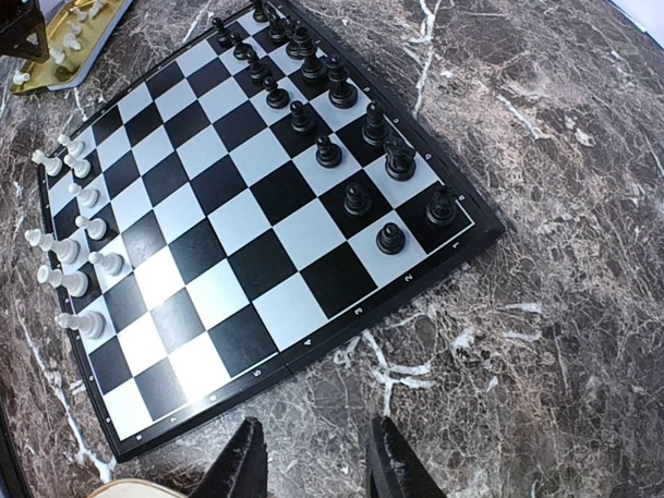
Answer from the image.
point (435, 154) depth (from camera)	8.3 inches
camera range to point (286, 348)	7.7 inches
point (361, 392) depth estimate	7.8 inches
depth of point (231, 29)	10.7 inches
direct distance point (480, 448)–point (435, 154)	6.8 inches
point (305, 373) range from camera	8.1 inches
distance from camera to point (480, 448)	7.0 inches
